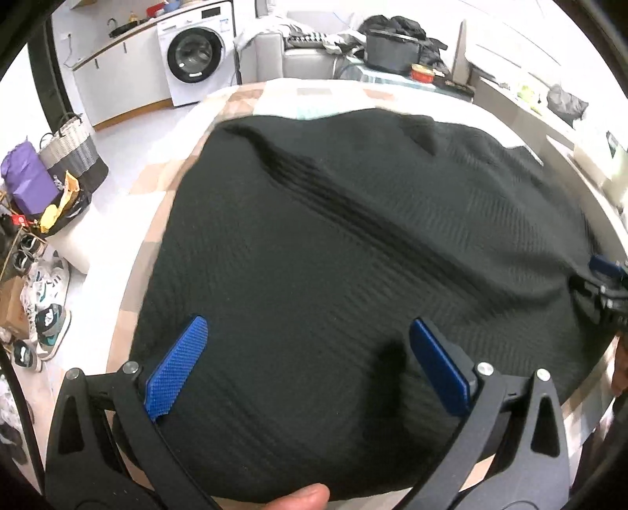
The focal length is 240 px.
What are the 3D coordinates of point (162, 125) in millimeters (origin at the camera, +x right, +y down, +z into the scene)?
(-1257, -1107, 1649)

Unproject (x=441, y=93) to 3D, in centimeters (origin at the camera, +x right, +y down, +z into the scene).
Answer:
(62.0, -73.3, 81.7)

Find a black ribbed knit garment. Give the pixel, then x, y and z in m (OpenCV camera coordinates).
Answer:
(353,243), at (0.031, -0.006, 0.158)

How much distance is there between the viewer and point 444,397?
0.236 ft

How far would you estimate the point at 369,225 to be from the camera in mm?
162

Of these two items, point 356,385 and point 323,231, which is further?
point 323,231

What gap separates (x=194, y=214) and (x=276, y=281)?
3.35 inches

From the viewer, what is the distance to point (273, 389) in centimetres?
10.3

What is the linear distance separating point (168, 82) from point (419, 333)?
253.9 centimetres

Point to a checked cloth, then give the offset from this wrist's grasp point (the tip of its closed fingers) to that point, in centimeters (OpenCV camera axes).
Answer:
(275, 94), offset (-5.4, -30.9, 22.8)

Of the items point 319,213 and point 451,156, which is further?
point 451,156

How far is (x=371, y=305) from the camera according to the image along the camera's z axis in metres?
0.132

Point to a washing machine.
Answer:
[196, 51]

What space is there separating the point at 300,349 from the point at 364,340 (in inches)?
1.33

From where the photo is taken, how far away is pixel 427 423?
0.290 feet

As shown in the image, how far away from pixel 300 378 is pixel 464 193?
21.0 centimetres

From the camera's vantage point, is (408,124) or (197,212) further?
(408,124)

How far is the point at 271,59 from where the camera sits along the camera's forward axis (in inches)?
51.20

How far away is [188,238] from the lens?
0.155 m

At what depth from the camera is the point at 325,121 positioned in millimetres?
264
